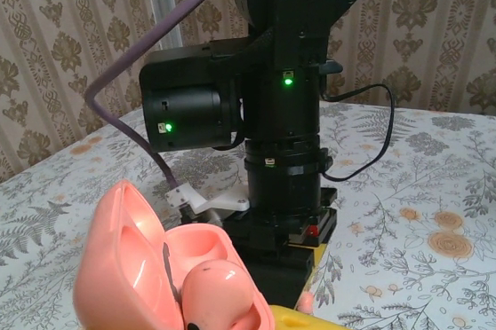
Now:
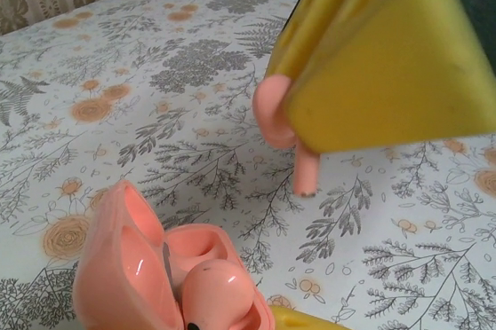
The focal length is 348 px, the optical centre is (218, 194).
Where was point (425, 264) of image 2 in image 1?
[390, 323]
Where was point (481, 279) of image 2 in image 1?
out of view
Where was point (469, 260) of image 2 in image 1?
[428, 314]
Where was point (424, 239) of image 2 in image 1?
[388, 300]
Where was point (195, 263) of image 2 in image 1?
moved
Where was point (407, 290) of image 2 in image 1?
out of view
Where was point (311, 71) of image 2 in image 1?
moved
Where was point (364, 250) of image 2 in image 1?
[339, 317]
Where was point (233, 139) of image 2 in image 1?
hidden
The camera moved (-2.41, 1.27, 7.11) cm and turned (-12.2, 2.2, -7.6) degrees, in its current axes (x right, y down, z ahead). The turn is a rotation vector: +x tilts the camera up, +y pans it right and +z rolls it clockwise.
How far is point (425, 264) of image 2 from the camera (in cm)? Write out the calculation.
In image 1: (390, 323)
Lens distortion: small
Corrected for the turn = (390, 323) rotated by (12.2, -2.2, 7.6) degrees = (352, 261)
Shift in x = 352 - 425 = -73 px
Pixels from centre = 352 - 218 = 134 px
Depth = (focal length * move right - pixels from centre * move ahead) / shift = (348 * (-2.41) - 134 * 7.11) / (-73) = (-838.68 - 952.74) / (-73) = -1791.42 / (-73) = 24.5 cm
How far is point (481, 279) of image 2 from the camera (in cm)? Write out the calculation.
In image 1: out of view, so can't triangulate
Depth by eye ~ 23.5 cm
